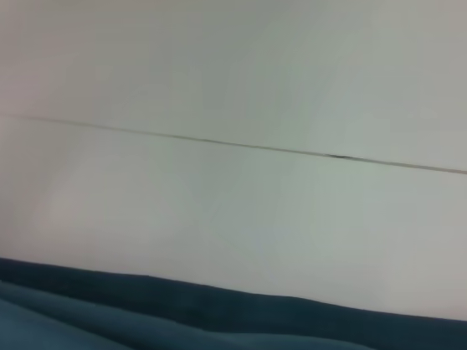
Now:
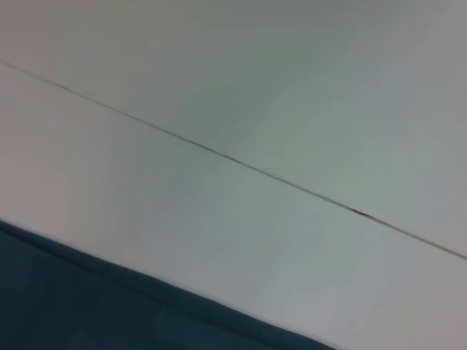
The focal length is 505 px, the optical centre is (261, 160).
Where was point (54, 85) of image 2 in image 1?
[43, 121]
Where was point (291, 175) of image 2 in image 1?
[269, 140]
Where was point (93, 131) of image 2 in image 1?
[83, 151]
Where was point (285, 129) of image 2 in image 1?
[257, 99]
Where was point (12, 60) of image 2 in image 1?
[4, 110]
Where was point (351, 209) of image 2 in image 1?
[330, 156]
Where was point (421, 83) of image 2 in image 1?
[381, 17]
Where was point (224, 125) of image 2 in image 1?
[200, 112]
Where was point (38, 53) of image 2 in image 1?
[25, 96]
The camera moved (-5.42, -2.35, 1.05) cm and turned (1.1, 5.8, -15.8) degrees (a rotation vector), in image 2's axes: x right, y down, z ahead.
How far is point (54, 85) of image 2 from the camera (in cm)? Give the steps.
In image 1: (43, 121)
Lens distortion: small
Corrected for the turn = (43, 121) rotated by (-1.1, -5.8, 15.8) degrees = (0, 61)
Shift in x = 0 - 54 = -54 px
Pixels from centre = 0 - 261 = -261 px
Depth = (focal length * move right - pixels from centre * move ahead) / shift = (505 * (-5.42) - (-261) * 1.05) / (-54) = (-2737.1 - (-274.05)) / (-54) = -2463.05 / (-54) = 45.6 cm
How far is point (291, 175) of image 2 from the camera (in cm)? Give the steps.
In image 1: (269, 140)
Lens distortion: small
Corrected for the turn = (269, 140) rotated by (-1.1, -5.8, 15.8) degrees = (222, 145)
Shift in x = 222 - 291 = -69 px
Pixels from centre = 222 - 261 = -39 px
Depth = (focal length * move right - pixels from centre * move ahead) / shift = (505 * (-5.42) - (-39) * 1.05) / (-69) = (-2737.1 - (-40.95)) / (-69) = -2696.15 / (-69) = 39.1 cm
